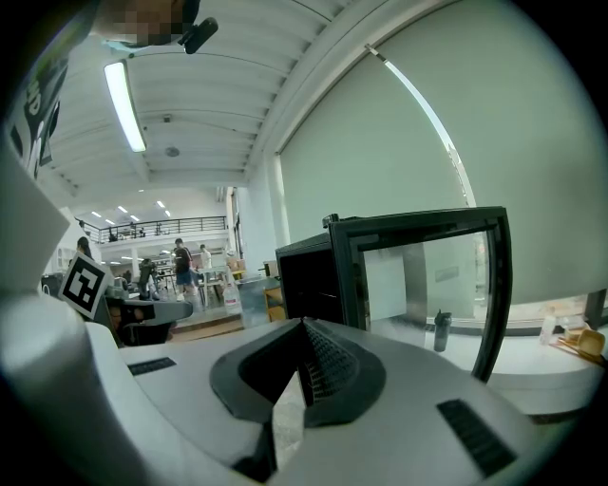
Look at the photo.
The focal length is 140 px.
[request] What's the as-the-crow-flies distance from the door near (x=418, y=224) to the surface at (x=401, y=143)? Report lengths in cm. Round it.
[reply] 94
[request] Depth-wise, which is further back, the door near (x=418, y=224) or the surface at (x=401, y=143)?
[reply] surface at (x=401, y=143)
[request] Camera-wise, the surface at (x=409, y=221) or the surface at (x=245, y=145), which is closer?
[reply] surface at (x=409, y=221)
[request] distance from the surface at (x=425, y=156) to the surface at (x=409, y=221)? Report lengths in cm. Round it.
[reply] 86
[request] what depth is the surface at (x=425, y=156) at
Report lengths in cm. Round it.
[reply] 60
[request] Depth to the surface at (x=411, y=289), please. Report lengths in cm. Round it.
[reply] 20
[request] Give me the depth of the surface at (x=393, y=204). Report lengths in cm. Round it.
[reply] 82
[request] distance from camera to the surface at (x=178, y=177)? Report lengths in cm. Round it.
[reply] 212
